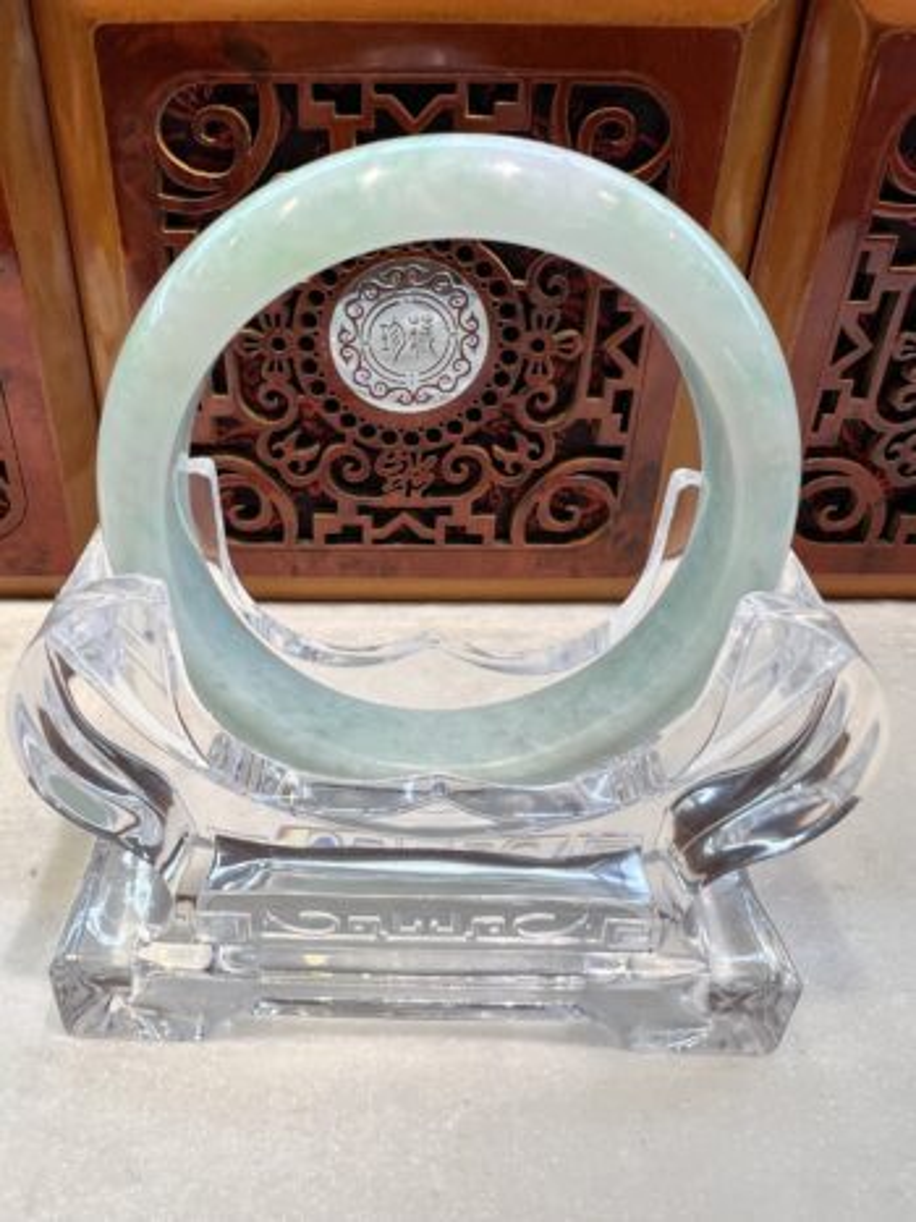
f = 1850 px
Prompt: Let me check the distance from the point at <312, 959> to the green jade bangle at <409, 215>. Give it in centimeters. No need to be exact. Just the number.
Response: 8

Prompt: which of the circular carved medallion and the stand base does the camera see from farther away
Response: circular carved medallion

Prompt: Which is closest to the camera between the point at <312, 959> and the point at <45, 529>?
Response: point at <312, 959>

